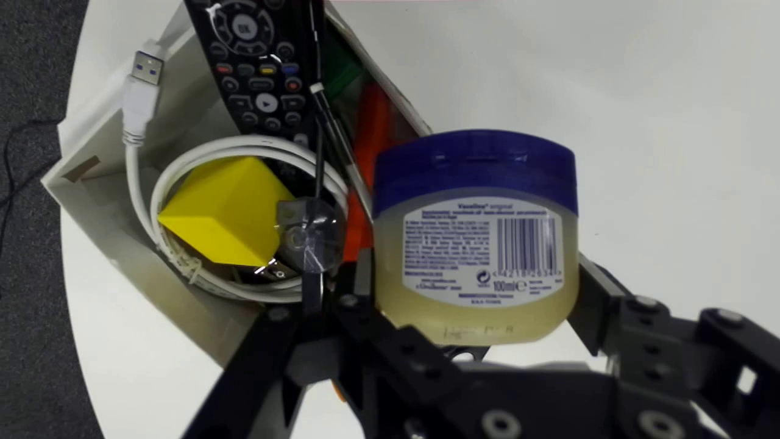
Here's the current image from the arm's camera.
Operator: Which is larger in real life: the white printed label or the barcode?
Robot: The white printed label.
Operator: In this photo, which way must the dark-blue lid travel vertically to reach the white printed label: up or down?
Robot: Down.
Operator: Picture-wise, does getting the barcode to the dark-blue lid require moving it down or up?
Robot: Up.
Operator: which way would the barcode have to go, left or right, to be in the middle of the frame horizontally?
Robot: Left.
